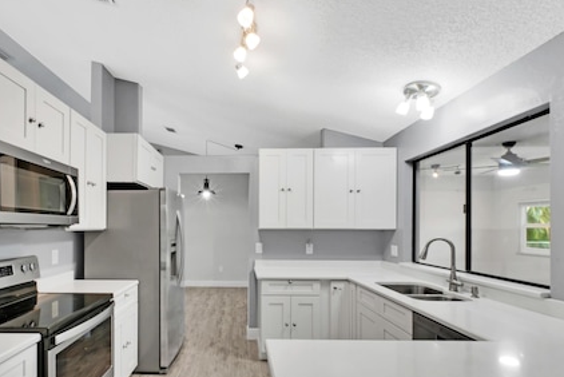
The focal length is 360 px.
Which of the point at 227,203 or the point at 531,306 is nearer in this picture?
the point at 531,306

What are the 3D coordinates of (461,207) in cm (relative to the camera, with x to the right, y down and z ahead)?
(148, 18, 330)

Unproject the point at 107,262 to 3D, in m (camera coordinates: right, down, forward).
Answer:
(-1.56, 0.66, 3.02)

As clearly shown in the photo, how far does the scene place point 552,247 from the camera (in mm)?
2046

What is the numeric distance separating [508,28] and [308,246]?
8.65 feet

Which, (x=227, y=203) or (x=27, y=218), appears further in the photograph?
(x=227, y=203)

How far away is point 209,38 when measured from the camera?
242 centimetres

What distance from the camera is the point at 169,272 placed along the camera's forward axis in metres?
3.20

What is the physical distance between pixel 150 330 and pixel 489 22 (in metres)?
3.16

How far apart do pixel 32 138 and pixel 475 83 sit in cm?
282

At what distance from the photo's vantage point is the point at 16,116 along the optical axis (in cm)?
180

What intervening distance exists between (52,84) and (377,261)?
3609mm

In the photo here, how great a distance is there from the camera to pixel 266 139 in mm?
4914

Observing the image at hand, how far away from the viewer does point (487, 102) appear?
2586 millimetres

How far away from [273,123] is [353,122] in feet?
2.92

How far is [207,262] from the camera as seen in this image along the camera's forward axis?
301 inches

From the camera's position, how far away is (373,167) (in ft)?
12.9

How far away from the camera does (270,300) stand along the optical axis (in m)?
3.43

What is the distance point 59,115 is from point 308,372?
86.8 inches

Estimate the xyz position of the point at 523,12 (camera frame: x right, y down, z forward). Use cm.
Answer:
(109, -80, 191)

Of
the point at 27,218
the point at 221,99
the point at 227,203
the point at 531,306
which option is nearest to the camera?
the point at 27,218

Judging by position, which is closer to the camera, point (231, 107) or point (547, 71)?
point (547, 71)

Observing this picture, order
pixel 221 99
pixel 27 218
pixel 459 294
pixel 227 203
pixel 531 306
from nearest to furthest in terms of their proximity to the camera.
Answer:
pixel 27 218 → pixel 531 306 → pixel 459 294 → pixel 221 99 → pixel 227 203
